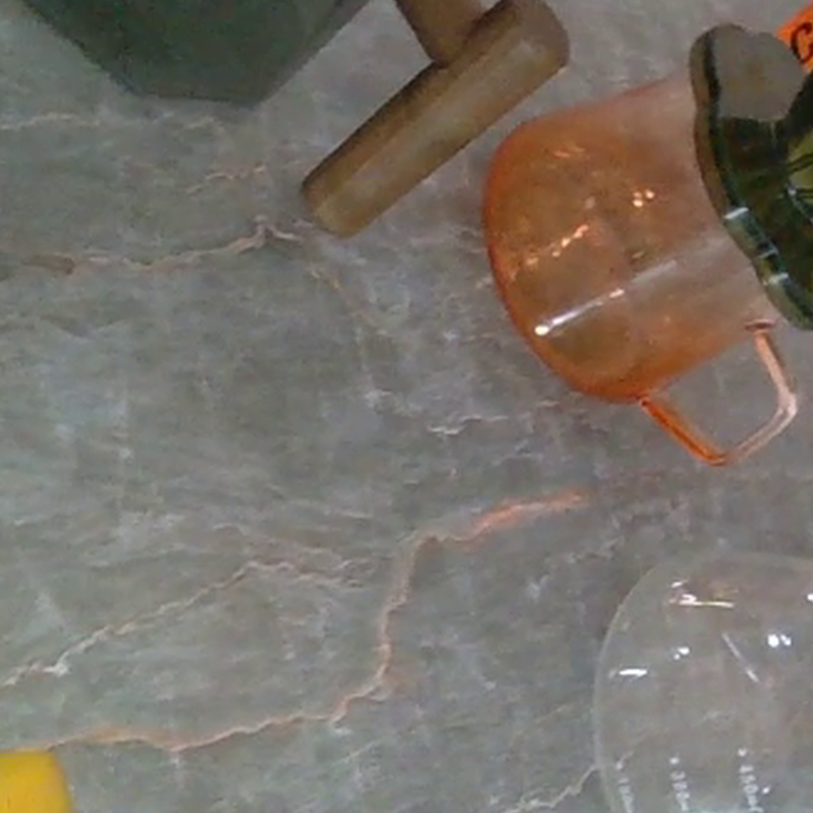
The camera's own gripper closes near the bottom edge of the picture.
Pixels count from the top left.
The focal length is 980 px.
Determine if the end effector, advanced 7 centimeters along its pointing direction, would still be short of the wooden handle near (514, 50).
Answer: Yes.
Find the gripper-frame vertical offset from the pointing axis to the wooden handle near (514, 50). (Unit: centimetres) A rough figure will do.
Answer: Up: 6 centimeters.
